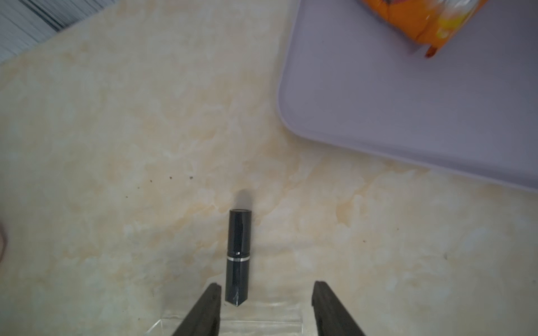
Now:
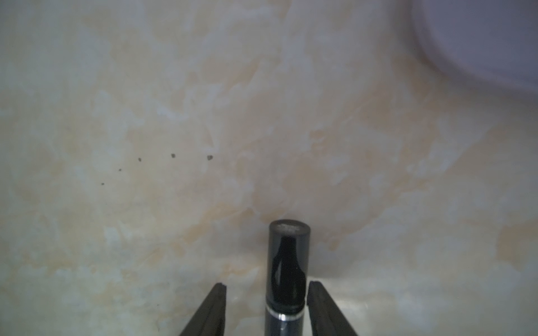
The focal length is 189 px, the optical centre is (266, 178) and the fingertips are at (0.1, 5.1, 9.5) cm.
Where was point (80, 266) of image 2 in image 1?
[103, 254]
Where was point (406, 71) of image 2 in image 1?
[282, 132]
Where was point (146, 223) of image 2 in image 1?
[151, 219]
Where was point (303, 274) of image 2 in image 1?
[247, 234]
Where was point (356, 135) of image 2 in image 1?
[264, 162]
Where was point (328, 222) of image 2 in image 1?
[254, 209]
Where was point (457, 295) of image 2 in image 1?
[323, 245]
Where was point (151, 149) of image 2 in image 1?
[158, 175]
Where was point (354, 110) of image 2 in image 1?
[262, 150]
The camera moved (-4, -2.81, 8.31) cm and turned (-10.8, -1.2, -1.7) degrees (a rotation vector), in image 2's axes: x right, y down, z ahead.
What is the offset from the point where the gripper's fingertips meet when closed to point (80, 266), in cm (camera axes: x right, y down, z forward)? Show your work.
In image 1: (103, 254)
Lens distortion: small
Without the rotation = (103, 254) rotated by (10.8, 1.2, 1.7) degrees = (116, 210)
Parallax in y = 210 - 266 = -56 px
Pixels from centre = 210 - 178 = 32 px
Depth = (focal length · move down - pixels from centre · move ahead) / parallax = (189 · (-2.81) - 32 · 8.31) / (-56) = (-531.09 - 265.92) / (-56) = -797.01 / (-56) = 14.2 cm
Right of the camera ≈ -14.1 cm
Down from the camera ≈ 6.1 cm
Offset = (right, down, depth) - fingertips = (-14.1, 6.1, 14.2) - (0.1, 5.1, 9.5) = (-14.2, 1.0, 4.7) cm
Between the fingers? no
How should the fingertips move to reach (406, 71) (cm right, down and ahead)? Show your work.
In image 1: (282, 132)
Lens distortion: small
Without the rotation = (282, 132) rotated by (10.8, 1.2, 1.7) degrees = (289, 92)
Parallax in x = 289 - 406 = -117 px
Pixels from centre = 289 - 266 = 23 px
Depth = (focal length · move right - pixels from centre · move ahead) / parallax = (189 · (-4) - 23 · 8.31) / (-117) = (-756 - 191.13) / (-117) = -947.13 / (-117) = 8.1 cm
Right of the camera ≈ 6.0 cm
Down from the camera ≈ -4.3 cm
Offset = (right, down, depth) - fingertips = (6.0, -4.3, 8.1) - (0.1, 5.1, 9.5) = (5.9, -9.4, -1.4) cm
Between the fingers? no
